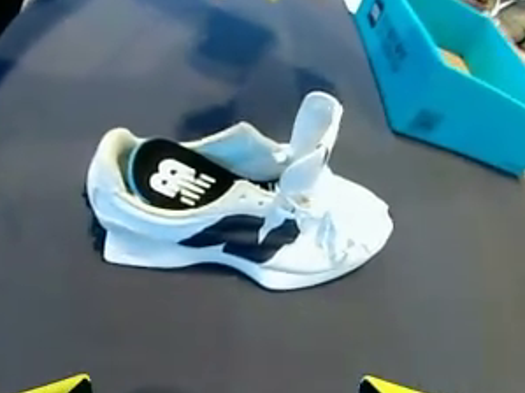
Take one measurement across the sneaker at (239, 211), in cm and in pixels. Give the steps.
Actual span ≈ 14.0 cm
Opposite edges: (224, 129), (253, 281)
Span in the image = sqrt((253 - 224)^2 + (281 - 129)^2) = 155 px
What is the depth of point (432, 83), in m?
0.394
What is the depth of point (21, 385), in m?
0.274
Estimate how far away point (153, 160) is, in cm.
28.0
